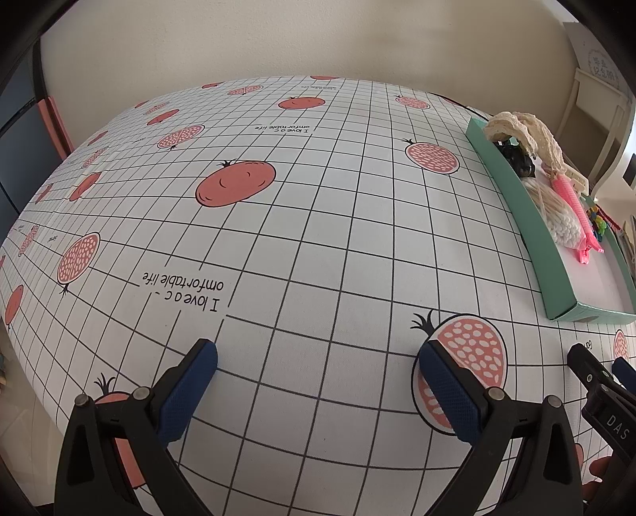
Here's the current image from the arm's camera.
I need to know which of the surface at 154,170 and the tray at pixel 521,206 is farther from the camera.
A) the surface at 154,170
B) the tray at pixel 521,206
A
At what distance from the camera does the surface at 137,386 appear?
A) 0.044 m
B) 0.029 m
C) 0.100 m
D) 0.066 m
C
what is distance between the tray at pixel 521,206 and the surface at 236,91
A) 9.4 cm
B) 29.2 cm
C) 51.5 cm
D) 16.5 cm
C
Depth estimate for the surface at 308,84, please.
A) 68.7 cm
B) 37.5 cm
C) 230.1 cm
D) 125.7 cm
B
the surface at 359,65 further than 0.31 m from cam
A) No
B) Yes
B
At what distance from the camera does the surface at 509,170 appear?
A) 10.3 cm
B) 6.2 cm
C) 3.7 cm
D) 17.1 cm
D
